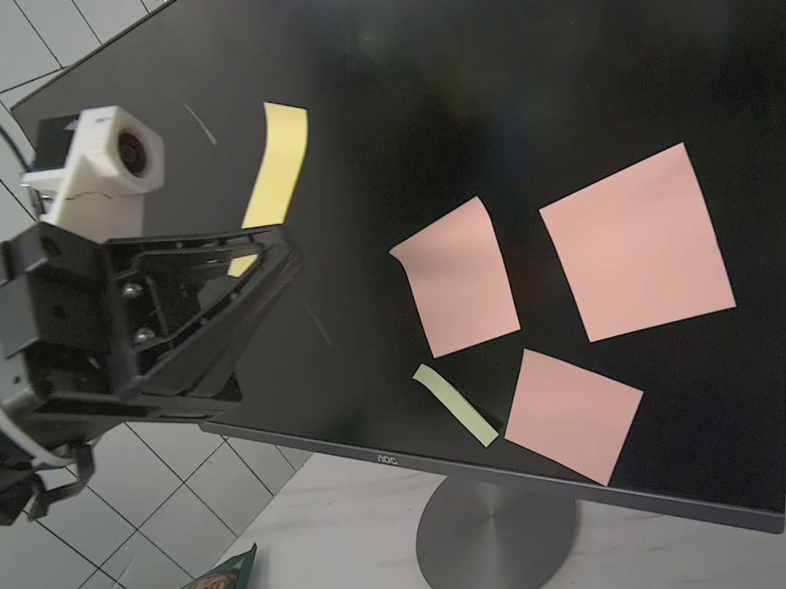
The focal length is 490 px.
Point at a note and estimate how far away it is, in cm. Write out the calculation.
Position in the image: (630, 228)
Edge pixels: (611, 176), (667, 322)
Size in the image = √((667 - 611)² + (322 - 176)²) = 156 px
True size ≈ 8.0 cm
Depth = focal length × true size / size in the image = 490 × 8.0 / 156 = 25.1 cm
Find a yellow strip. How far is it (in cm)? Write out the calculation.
Position in the image: (424, 375)
Edge pixels: (418, 368), (493, 440)
Size in the image = √((493 - 418)² + (440 - 368)²) = 104 px
True size ≈ 7.7 cm
Depth = focal length × true size / size in the image = 490 × 7.7 / 104 = 36.3 cm
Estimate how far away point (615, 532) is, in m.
0.53
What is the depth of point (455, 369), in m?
0.36
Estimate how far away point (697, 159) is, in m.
0.23
